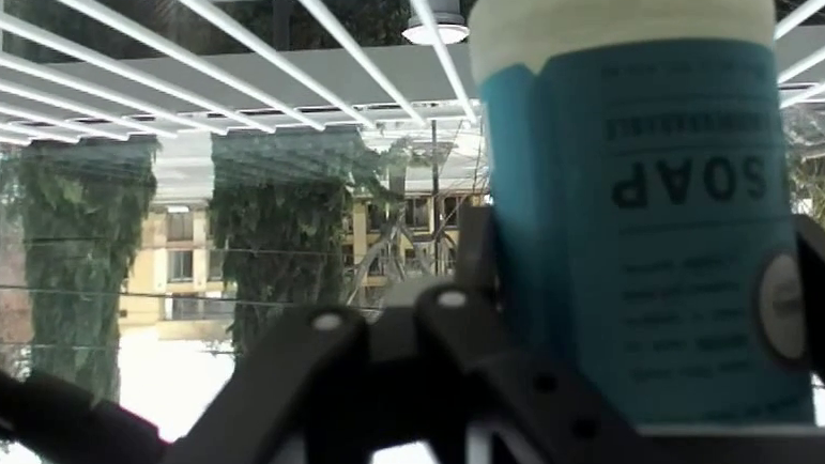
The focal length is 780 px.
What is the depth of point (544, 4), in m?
0.14
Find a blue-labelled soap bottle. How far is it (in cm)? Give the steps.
Position in the image: (653, 143)
Edge pixels: (495, 205), (787, 176)
Span in pixels = √((787 - 495)² + (205 - 176)²) = 293 px
Actual span ≈ 5.3 cm
Distance from the camera = focal length · actual span / span in pixels = 780 · 5.3 / 293 = 14.1 cm
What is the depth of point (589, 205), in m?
0.13
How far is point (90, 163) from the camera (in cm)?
46.8
